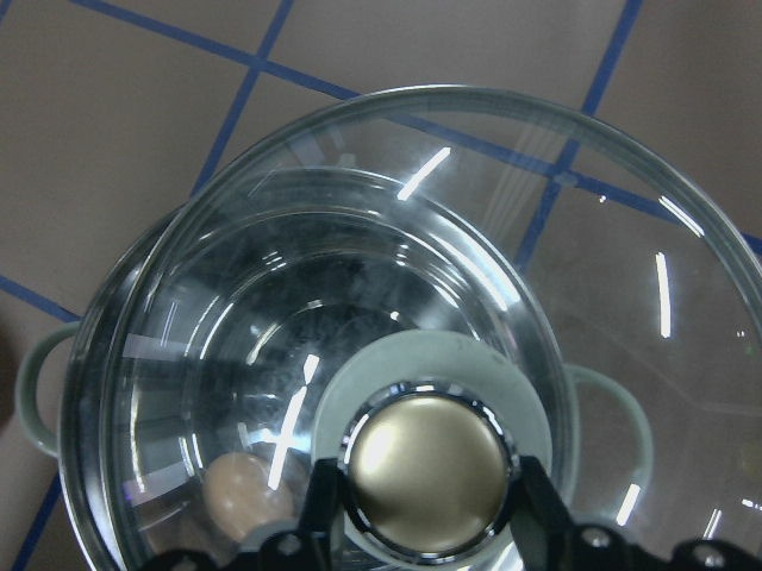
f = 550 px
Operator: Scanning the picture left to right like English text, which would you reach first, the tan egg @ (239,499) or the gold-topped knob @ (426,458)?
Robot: the tan egg
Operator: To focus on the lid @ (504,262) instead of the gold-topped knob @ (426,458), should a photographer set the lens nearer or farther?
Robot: farther
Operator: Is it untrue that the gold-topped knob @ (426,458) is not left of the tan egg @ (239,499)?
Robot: no
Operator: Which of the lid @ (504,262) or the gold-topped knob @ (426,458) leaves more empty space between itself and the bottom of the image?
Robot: the lid
